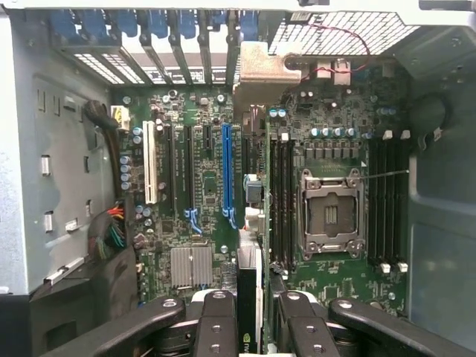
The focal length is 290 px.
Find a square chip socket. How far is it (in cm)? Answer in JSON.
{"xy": [331, 207], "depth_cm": 32.8}
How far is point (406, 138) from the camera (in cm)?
32.0
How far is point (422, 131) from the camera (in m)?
0.309
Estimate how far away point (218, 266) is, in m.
0.325
